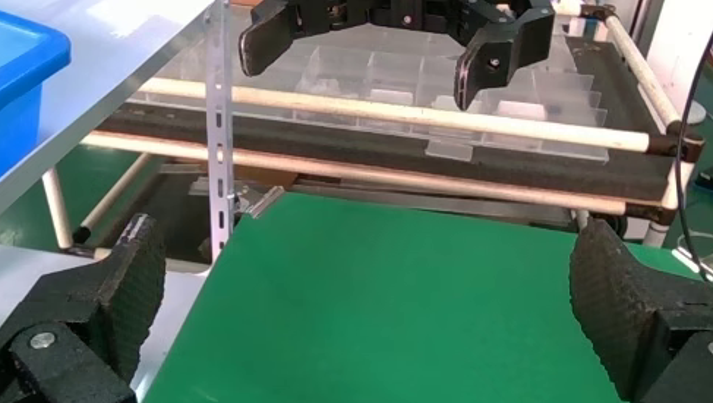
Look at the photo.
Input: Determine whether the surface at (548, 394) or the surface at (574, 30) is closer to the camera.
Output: surface at (548, 394)
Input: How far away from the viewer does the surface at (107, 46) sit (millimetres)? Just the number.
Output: 498
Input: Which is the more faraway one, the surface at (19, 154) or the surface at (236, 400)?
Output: surface at (236, 400)
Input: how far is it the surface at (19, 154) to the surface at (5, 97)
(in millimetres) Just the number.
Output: 61
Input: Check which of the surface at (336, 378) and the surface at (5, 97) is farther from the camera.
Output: surface at (336, 378)
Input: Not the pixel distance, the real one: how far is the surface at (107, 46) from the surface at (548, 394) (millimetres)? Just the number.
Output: 493
